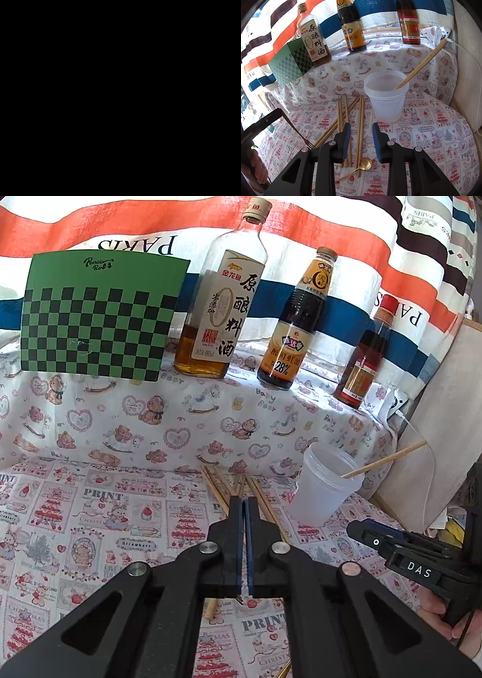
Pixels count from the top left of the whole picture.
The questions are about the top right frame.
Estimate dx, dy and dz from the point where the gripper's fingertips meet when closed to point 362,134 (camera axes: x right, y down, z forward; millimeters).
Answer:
(2, 42, 86)

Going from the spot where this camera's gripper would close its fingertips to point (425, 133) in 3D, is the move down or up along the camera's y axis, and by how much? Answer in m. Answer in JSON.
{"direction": "down", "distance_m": 0.039}

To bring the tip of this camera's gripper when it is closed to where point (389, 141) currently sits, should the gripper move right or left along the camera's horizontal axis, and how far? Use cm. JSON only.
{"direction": "right", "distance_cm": 2.6}

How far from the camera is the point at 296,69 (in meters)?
0.239

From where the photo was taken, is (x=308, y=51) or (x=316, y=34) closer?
(x=316, y=34)

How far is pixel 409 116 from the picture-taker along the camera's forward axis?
0.729 feet

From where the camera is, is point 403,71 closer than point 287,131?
Yes

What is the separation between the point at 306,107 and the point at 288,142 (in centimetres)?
18.3

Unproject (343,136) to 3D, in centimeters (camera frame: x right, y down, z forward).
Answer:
(-1.8, 3.5, 8.9)

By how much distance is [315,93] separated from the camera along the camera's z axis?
1.073 feet

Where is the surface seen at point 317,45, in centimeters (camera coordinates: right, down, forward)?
(-13.8, -17.6, 22.4)

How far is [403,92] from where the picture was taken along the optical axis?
0.519 feet

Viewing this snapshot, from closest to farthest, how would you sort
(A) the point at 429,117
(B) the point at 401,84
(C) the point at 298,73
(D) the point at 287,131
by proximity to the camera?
(B) the point at 401,84
(A) the point at 429,117
(C) the point at 298,73
(D) the point at 287,131

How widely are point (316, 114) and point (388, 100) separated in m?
0.277

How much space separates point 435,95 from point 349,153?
0.330 meters

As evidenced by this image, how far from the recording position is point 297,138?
247 millimetres

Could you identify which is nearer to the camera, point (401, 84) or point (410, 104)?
point (401, 84)

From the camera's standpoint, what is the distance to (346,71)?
26.4cm

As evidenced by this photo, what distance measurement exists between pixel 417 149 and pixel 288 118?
50.2cm

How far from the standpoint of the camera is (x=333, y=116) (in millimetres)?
289

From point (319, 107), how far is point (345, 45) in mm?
265

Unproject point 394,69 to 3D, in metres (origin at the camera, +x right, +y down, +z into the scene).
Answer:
(0.095, -0.091, 0.243)

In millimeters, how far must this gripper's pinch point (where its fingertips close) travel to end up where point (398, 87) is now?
96

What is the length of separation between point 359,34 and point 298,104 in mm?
417

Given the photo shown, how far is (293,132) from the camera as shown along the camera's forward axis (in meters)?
0.271

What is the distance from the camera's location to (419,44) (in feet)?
0.690

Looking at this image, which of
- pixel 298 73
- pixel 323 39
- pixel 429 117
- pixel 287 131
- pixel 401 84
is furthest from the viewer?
pixel 287 131
